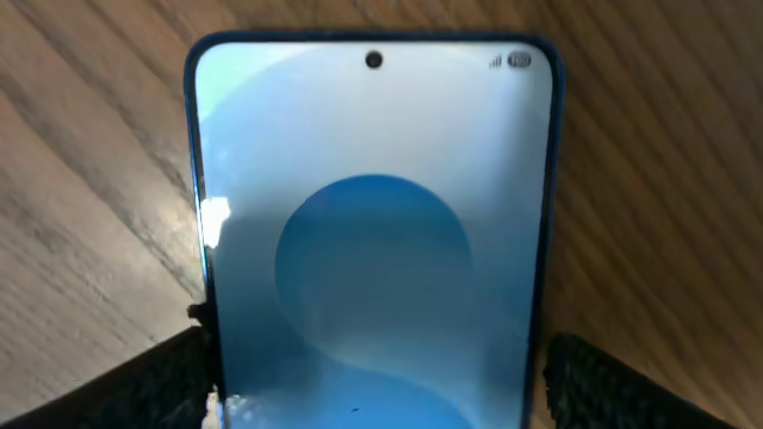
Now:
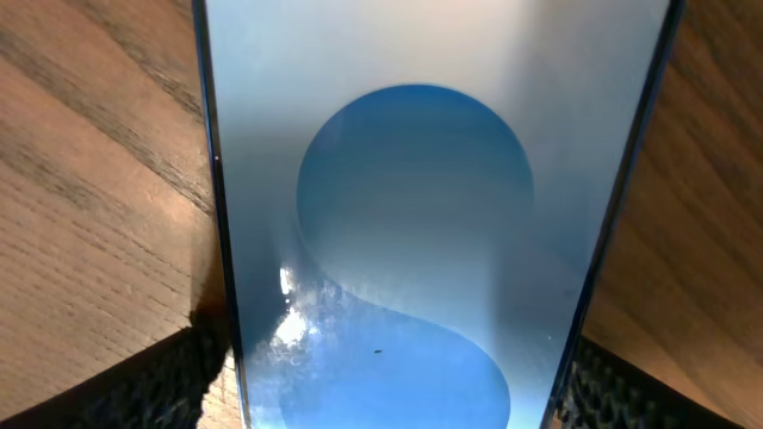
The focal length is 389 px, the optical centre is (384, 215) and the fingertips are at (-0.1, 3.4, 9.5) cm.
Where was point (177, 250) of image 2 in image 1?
[133, 302]
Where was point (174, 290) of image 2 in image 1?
[121, 339]
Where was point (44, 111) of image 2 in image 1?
[45, 166]
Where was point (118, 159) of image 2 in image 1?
[100, 214]
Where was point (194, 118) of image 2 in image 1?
[178, 191]
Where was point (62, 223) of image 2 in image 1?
[29, 264]
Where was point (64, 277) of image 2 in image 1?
[14, 314]
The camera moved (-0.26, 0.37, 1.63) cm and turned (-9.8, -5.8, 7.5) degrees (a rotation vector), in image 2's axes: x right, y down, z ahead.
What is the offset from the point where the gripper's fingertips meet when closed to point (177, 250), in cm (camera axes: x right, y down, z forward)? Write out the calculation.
Match in image 1: (133, 302)
Lens distortion: small
With the camera's turn undone = (133, 302) rotated by (9.8, 5.8, -7.5) degrees = (199, 258)
Disparity in x = 199 - 177 = 22 px
Pixels from centre = 199 - 384 = -185 px
Depth = (focal length × move right - pixels from centre × move ahead) / disparity = (389 × (-0.26) - (-185) × 1.63) / 22 = (-101.14 - (-301.55)) / 22 = 200.41 / 22 = 9.1 cm
Right of the camera = (x - centre x) × depth / focal length = (177 - 384) × 9.1 / 389 = -4.8 cm
Down from the camera = (y - centre y) × depth / focal length = (250 - 215) × 9.1 / 389 = 0.8 cm
From the fingertips = (right, down, depth) - fingertips = (-4.8, 0.8, 9.1) - (-0.1, 3.4, 9.5) = (-4.7, -2.6, -0.4) cm
Between the fingers? no
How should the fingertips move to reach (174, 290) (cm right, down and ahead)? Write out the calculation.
Match in image 1: (121, 339)
Lens distortion: small
With the camera's turn undone = (121, 339) rotated by (9.8, 5.8, -7.5) degrees = (197, 291)
Disparity in x = 197 - 174 = 23 px
Pixels from centre = 197 - 384 = -187 px
Depth = (focal length × move right - pixels from centre × move ahead) / disparity = (389 × (-0.26) - (-187) × 1.63) / 23 = (-101.14 - (-304.81)) / 23 = 203.67 / 23 = 8.9 cm
Right of the camera = (x - centre x) × depth / focal length = (174 - 384) × 8.9 / 389 = -4.8 cm
Down from the camera = (y - centre y) × depth / focal length = (290 - 215) × 8.9 / 389 = 1.7 cm
From the fingertips = (right, down, depth) - fingertips = (-4.8, 1.7, 8.9) - (-0.1, 3.4, 9.5) = (-4.7, -1.7, -0.6) cm
Between the fingers? maybe
